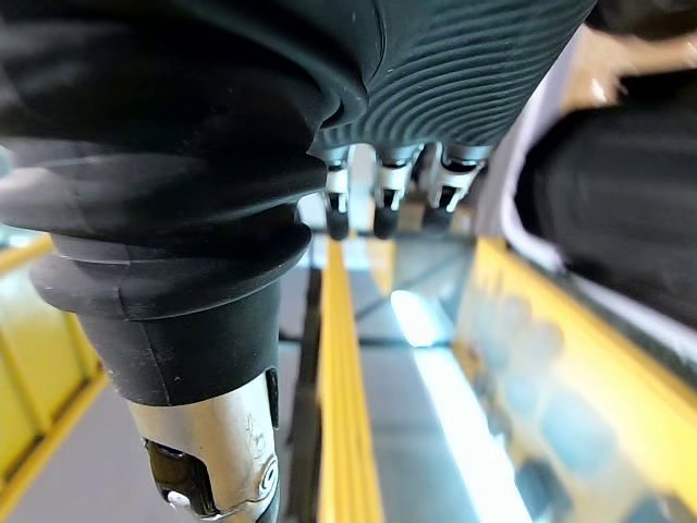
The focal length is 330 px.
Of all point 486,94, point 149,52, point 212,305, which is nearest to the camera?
point 149,52

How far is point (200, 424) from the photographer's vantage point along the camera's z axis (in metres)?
0.08

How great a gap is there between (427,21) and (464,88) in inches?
1.01

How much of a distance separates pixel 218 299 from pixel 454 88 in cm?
7.8

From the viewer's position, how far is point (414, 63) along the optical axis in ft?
0.25

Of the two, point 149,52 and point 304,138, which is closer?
point 149,52

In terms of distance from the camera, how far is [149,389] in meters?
0.07

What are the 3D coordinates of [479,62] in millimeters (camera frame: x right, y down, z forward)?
(34, -51, 79)

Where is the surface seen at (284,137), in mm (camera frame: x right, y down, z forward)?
(-10, -25, 61)

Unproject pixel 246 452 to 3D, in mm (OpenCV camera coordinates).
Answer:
(-25, 48, 87)

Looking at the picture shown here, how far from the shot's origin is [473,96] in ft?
0.29

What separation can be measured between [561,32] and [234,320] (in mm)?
97

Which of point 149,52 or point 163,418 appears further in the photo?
point 163,418

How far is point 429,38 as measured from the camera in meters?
0.07

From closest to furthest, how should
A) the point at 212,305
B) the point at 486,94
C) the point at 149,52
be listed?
the point at 149,52
the point at 212,305
the point at 486,94

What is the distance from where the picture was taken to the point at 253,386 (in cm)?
8.3

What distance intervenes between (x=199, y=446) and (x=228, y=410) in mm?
11

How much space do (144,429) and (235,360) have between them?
3.0cm

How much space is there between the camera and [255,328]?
76 mm

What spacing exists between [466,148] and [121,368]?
4.70 inches

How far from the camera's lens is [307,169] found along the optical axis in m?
0.07

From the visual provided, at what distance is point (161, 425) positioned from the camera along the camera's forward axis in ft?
0.25
